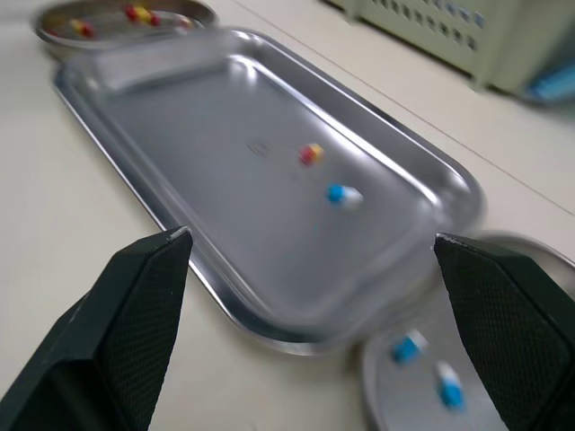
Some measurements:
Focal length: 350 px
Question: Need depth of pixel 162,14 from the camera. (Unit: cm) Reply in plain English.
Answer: Pixel 162,14 appears at a camera distance of 40.2 centimetres.

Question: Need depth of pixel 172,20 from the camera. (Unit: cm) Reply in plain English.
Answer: Pixel 172,20 appears at a camera distance of 40.0 centimetres.

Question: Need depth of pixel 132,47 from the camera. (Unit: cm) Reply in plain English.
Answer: Pixel 132,47 appears at a camera distance of 30.5 centimetres.

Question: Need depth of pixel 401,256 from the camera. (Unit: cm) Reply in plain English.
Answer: Pixel 401,256 appears at a camera distance of 22.2 centimetres.

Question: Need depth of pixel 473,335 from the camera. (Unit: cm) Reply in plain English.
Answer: Pixel 473,335 appears at a camera distance of 8.2 centimetres.

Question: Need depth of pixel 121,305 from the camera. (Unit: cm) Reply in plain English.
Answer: Pixel 121,305 appears at a camera distance of 6.3 centimetres.

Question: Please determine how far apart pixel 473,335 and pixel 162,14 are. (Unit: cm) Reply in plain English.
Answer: The straight-line distance between pixel 473,335 and pixel 162,14 is 45.4 centimetres.

